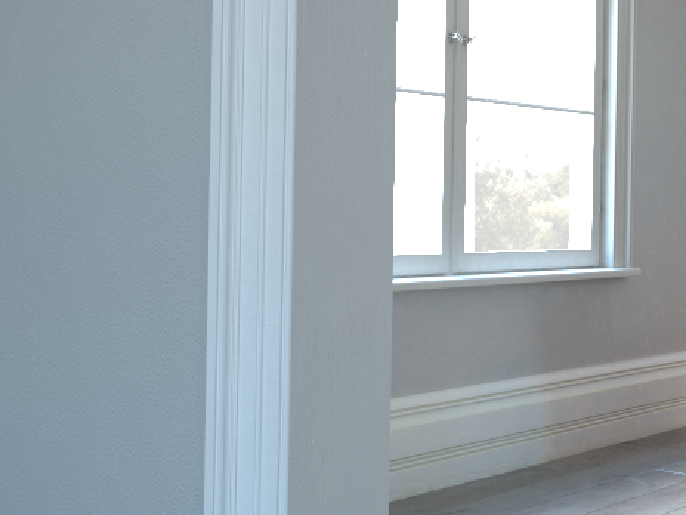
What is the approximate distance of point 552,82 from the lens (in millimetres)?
25686

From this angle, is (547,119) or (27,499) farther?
(547,119)

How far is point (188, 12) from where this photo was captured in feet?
6.31

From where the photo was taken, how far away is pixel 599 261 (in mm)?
5910

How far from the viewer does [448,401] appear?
4.92m

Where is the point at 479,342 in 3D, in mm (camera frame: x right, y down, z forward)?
(527, 327, 5111)

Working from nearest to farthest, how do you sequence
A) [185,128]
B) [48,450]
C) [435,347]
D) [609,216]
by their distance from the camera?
1. [185,128]
2. [48,450]
3. [435,347]
4. [609,216]

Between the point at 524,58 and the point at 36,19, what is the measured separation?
24.5m

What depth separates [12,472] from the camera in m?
2.22

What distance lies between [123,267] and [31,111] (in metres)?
0.35

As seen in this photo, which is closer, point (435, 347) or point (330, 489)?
point (330, 489)

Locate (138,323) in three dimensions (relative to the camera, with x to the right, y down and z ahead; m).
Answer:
(-0.31, 0.10, 2.01)

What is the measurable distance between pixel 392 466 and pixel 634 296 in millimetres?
1909

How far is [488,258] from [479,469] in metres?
0.82

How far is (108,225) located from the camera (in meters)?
2.05

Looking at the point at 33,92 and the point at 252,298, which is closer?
the point at 252,298

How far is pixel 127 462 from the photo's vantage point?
6.66 feet

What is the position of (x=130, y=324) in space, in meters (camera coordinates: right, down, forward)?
(-0.33, 0.10, 2.02)

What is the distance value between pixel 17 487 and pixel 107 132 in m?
0.63

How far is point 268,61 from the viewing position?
1800 mm

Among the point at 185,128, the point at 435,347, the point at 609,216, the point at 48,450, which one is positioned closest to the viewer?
the point at 185,128

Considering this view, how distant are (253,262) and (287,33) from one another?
319 millimetres

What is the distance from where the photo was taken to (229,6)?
1816mm
